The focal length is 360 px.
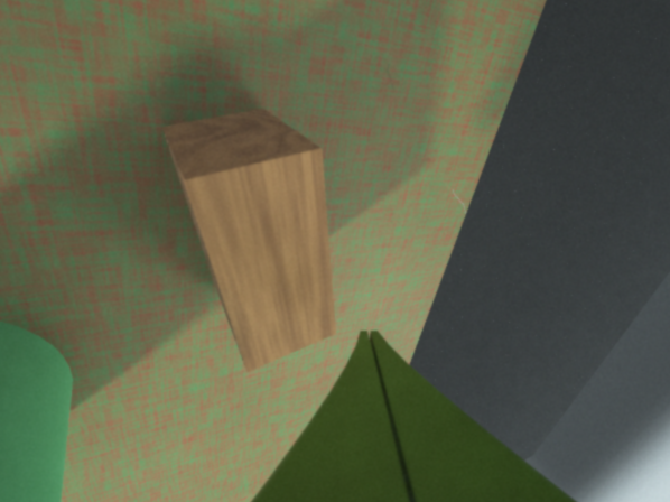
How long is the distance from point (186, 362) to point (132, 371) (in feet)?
0.075

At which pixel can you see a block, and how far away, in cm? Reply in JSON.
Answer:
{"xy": [260, 228], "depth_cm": 9.8}

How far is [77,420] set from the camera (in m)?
0.162

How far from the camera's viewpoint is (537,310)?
2528mm

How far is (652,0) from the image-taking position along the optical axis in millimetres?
1472

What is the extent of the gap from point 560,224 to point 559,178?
0.359m

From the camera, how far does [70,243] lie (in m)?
0.124

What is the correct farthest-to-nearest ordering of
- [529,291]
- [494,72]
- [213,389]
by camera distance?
[529,291], [213,389], [494,72]

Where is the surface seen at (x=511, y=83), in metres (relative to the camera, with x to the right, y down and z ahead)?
(0.087, -0.083, 0.180)

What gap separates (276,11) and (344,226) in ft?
0.301

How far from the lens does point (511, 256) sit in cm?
198.4

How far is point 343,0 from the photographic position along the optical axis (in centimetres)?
12.5

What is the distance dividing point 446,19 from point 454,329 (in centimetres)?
214.6

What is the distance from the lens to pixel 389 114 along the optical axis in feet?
0.514

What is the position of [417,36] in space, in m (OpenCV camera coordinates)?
(0.033, -0.085, 0.144)

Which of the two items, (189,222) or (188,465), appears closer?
(189,222)

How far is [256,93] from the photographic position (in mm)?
127

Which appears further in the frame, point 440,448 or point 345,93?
point 345,93
